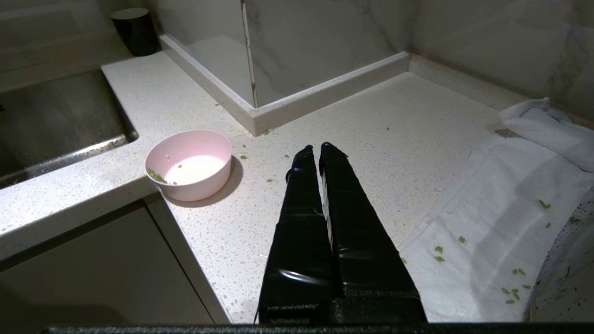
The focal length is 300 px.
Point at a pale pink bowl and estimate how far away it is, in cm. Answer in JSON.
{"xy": [188, 159], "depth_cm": 47.9}
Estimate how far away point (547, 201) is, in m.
0.391
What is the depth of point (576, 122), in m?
0.482
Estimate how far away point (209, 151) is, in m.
0.480
